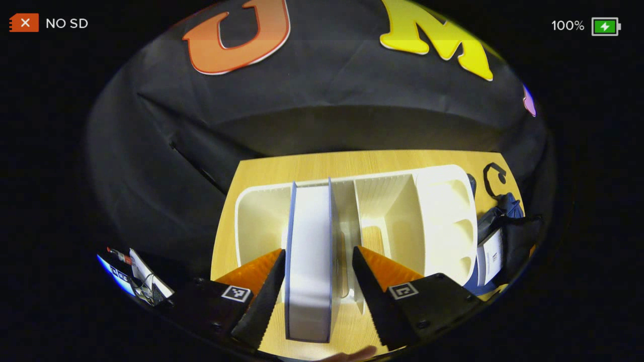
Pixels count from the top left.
<question>Out of the point seen at (309, 261) and the spot at pixel (388, 112), which one is the farther away?</question>
<answer>The spot at pixel (388, 112).</answer>
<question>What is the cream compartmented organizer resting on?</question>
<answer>It is resting on a light wooden table.</answer>
<question>is the point seen at (442, 211) further away than 40cm from cam
(yes/no)</question>
<answer>No.</answer>
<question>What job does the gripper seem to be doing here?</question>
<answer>Placing or removing a book-like object</answer>
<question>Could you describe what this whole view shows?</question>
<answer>A gripper with two black and orange fingers reaches over a light wooden table, where a cream-coloured organizer with compartments sits. A flat-sided white object with dark blue edges stands between the fingers. Black fabric with large colourful letters hangs behind, and some dark items lie off to the right.</answer>
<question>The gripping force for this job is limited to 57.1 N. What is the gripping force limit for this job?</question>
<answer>The gripping force limit is 57.1 N.</answer>
